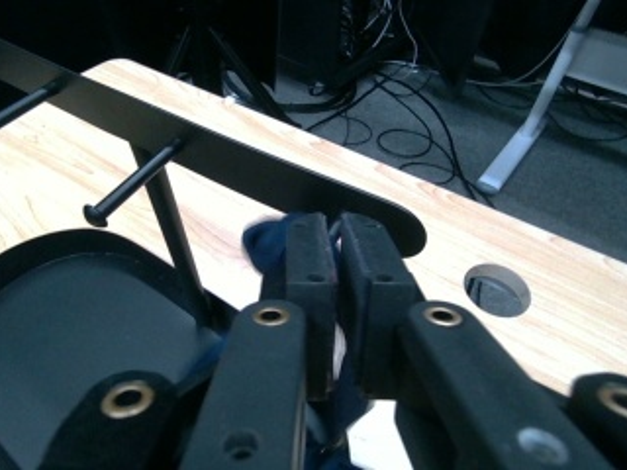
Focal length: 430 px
> Estimate the distance between the camera and the surface at column 177, row 67. A rough figure will do.
Estimated at 1384 mm.
> Work out how far the surface at column 249, row 114 is from the camera's viewpoint. A rough figure will do.
Somewhere near 480 mm.
> Say the depth of the surface at column 69, row 232. A rough figure will do.
Maybe 321 mm.
